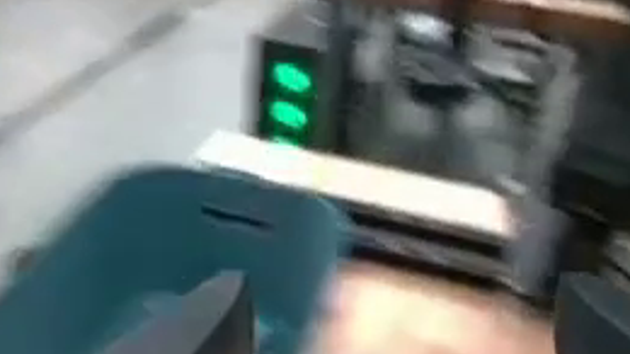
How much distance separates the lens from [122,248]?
612 millimetres

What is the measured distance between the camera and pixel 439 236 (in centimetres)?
75.4

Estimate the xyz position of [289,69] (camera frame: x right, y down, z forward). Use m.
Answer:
(-0.070, -0.307, 2.247)

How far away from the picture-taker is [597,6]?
157.2cm

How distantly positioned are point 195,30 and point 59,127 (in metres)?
1.162

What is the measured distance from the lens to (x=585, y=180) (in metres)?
0.636

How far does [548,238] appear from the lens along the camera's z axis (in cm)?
70.5

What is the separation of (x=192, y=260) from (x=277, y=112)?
5.575 feet

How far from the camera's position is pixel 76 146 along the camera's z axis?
2682mm

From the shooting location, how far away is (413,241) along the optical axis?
0.748 meters

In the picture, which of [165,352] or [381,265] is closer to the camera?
[165,352]

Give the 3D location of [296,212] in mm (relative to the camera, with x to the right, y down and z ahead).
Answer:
(-13, 27, 595)

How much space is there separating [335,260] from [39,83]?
9.102ft

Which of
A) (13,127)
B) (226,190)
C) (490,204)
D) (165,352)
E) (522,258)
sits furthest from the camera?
(13,127)

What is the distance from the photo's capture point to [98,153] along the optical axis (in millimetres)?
2644

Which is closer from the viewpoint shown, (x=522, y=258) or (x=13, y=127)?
(x=522, y=258)

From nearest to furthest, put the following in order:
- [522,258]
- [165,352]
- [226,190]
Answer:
[165,352] → [226,190] → [522,258]

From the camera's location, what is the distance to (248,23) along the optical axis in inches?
156.10

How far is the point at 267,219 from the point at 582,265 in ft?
0.935

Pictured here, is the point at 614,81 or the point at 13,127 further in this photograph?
the point at 13,127

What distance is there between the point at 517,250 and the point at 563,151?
0.117 meters

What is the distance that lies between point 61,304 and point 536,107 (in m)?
2.559

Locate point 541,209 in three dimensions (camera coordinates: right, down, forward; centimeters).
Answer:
(22.0, 3.2, 75.4)
